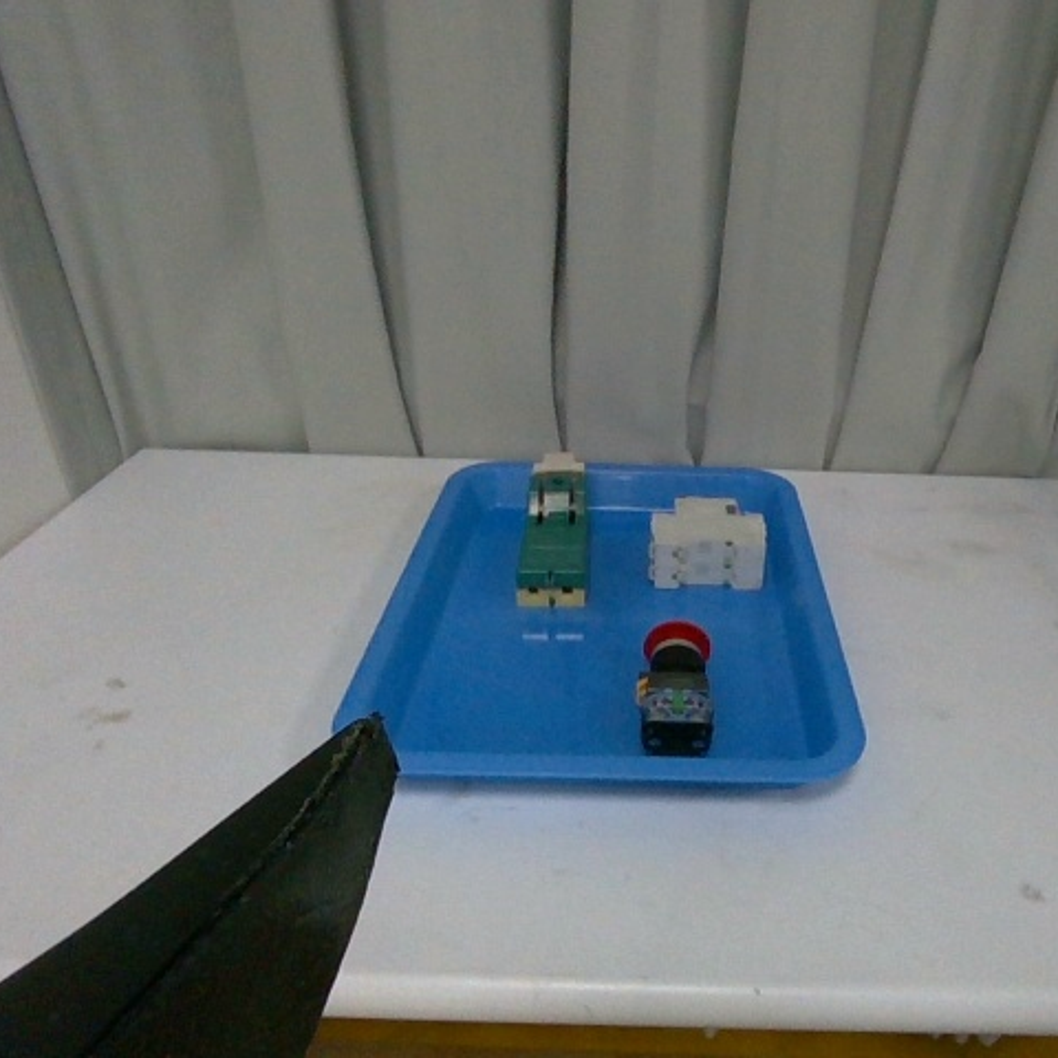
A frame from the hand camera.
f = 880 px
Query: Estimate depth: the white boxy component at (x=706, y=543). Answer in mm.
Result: 579 millimeters
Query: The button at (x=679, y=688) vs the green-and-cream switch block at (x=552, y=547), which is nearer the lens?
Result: the button
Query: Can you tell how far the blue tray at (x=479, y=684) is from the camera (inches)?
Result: 19.8 inches
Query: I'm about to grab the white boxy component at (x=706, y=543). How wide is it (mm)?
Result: 75 millimeters
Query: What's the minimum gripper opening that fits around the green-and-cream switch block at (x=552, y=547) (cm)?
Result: 4.2 centimeters
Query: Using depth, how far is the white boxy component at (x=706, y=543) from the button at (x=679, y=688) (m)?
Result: 0.145 meters
